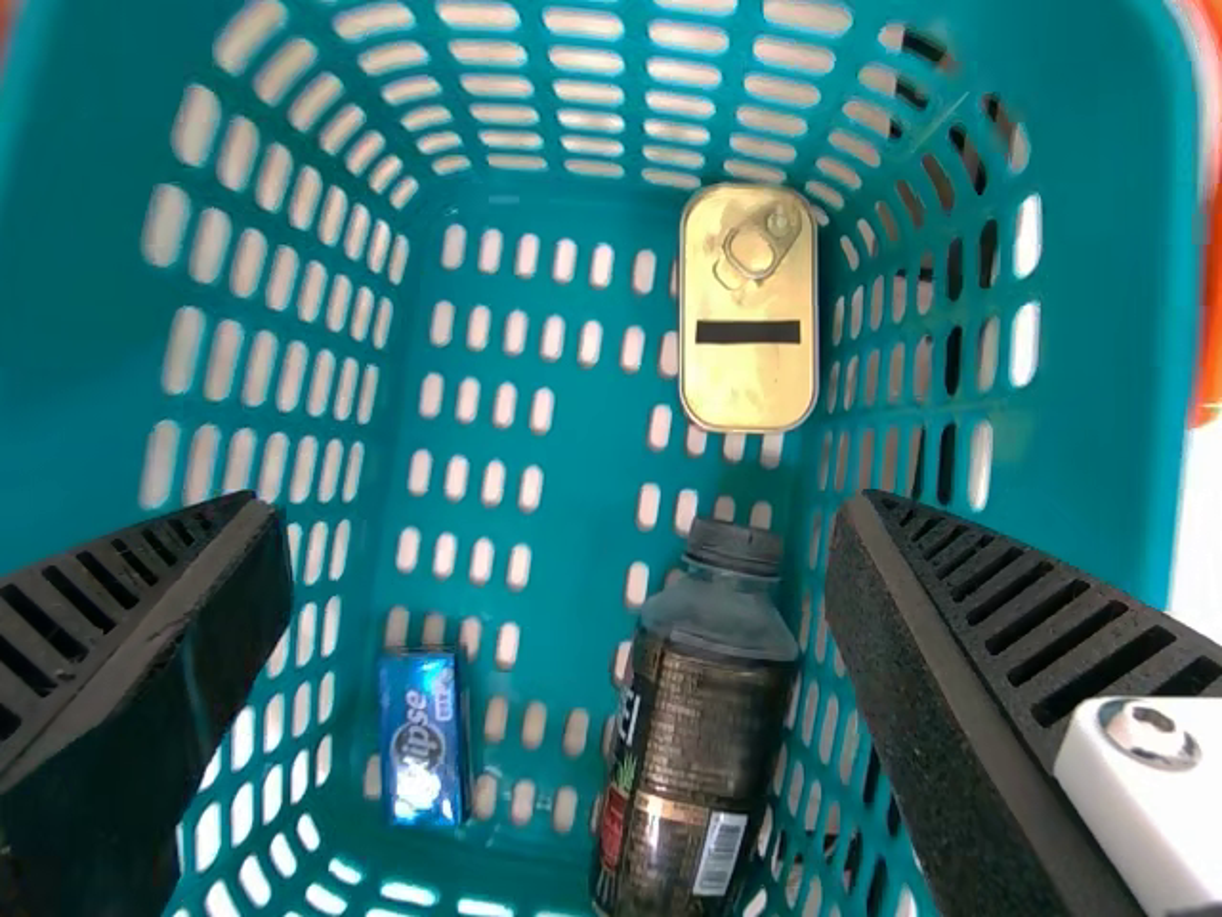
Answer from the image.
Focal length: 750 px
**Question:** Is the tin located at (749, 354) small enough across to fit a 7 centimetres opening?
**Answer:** Yes.

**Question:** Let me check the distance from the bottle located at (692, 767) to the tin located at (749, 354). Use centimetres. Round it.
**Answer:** Approximately 16 centimetres.

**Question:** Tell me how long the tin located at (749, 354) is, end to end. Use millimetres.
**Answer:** Approximately 101 millimetres.

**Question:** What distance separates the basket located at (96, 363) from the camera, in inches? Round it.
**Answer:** Approximately 7 inches.

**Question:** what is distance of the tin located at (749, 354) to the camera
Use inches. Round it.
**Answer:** Approximately 12 inches.

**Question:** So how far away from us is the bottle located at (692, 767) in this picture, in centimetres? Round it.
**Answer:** Approximately 28 centimetres.

